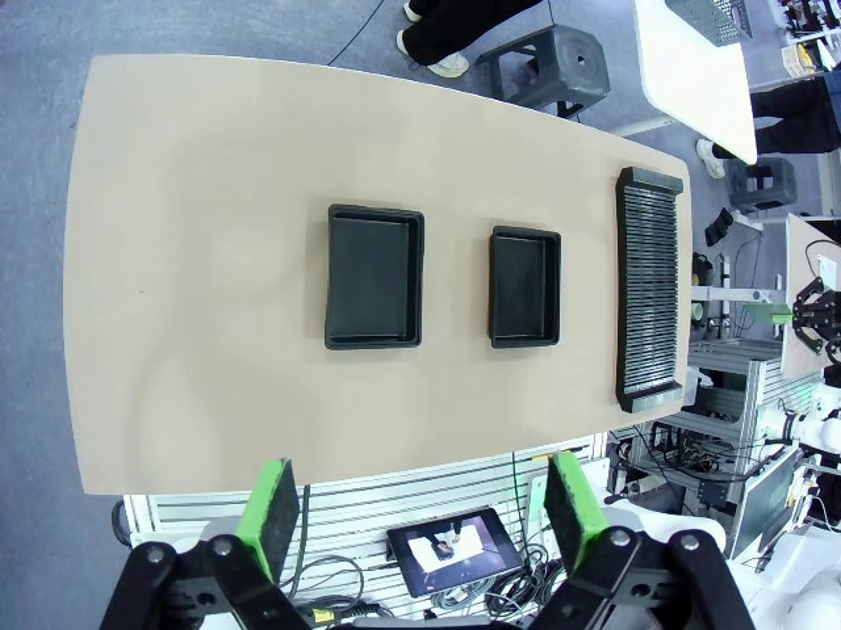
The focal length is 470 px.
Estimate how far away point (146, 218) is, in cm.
52.0
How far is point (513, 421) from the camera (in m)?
0.79
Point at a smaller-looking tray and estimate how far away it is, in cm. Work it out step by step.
Pixel: (523, 309)
Endpoints: (523, 346), (526, 229)
Size in the image = √((526 − 523)² + (346 − 229)²) = 117 px
Real size ≈ 18.8 cm
Distance from the camera = focal length × real size ÷ size in the image = 470 × 18.8 ÷ 117 = 75.5 cm
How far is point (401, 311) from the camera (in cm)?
68.0
